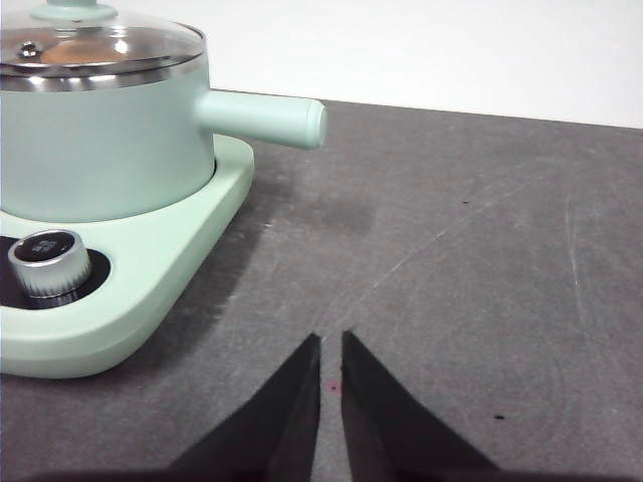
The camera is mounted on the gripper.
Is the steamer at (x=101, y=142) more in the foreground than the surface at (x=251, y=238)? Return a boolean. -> True
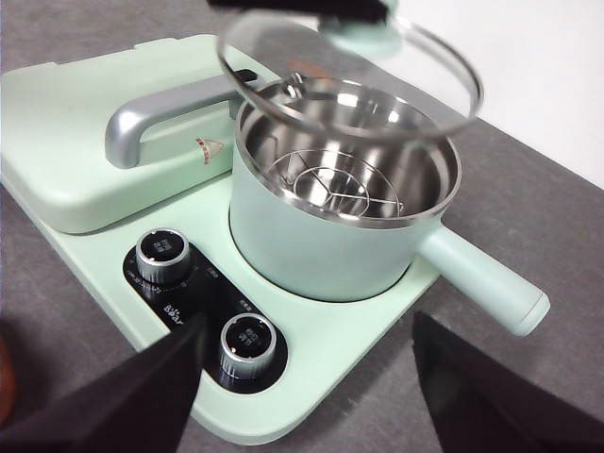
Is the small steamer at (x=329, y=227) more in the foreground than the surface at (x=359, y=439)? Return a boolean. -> True
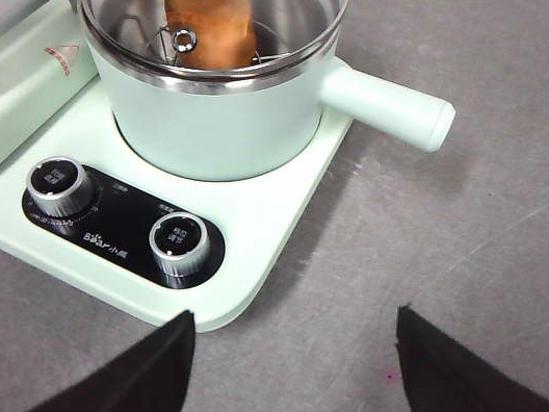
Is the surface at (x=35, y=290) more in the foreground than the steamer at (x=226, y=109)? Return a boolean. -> False
